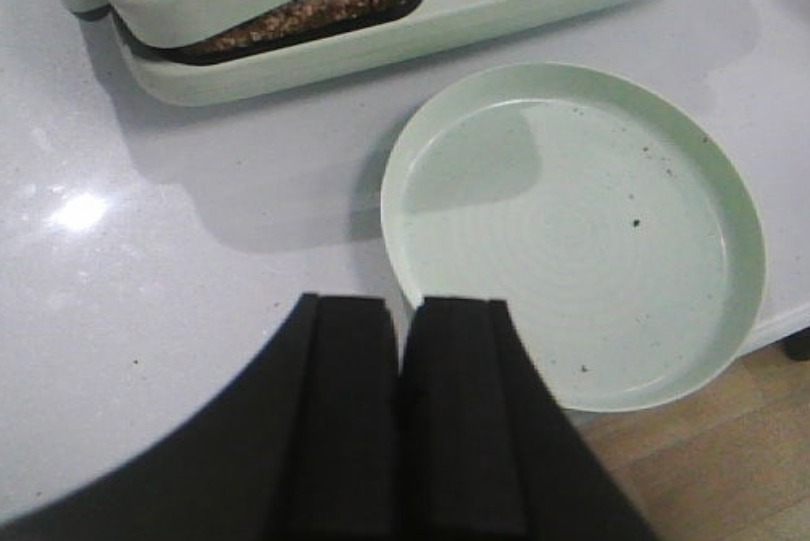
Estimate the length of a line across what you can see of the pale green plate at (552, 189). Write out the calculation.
Real size ≈ 18.1 cm
Opposite edges: (411, 118), (743, 339)
Apparent size = √((743 − 411)² + (339 − 118)²) = 399 px
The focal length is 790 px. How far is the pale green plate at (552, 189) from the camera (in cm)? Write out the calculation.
Depth = focal length × real size ÷ apparent size = 790 × 18.1 ÷ 399 = 35.8 cm
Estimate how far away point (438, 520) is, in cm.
7.1
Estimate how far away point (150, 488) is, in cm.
7.0
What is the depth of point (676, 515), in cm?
107.2
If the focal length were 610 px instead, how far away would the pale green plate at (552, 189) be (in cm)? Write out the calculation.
Depth = focal length × real size ÷ apparent size = 610 × 18.1 ÷ 399 = 27.7 cm
